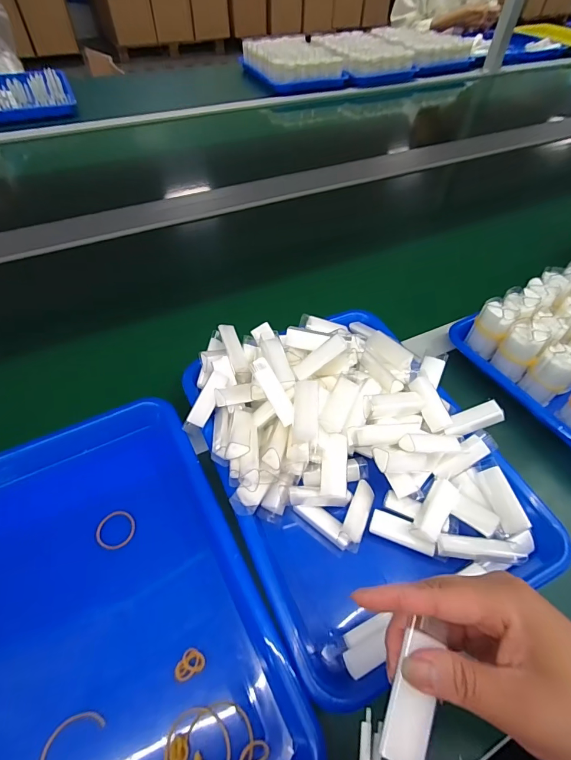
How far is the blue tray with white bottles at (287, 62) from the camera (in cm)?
116.4
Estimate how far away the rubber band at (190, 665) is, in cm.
27.9
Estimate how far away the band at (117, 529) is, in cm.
34.0
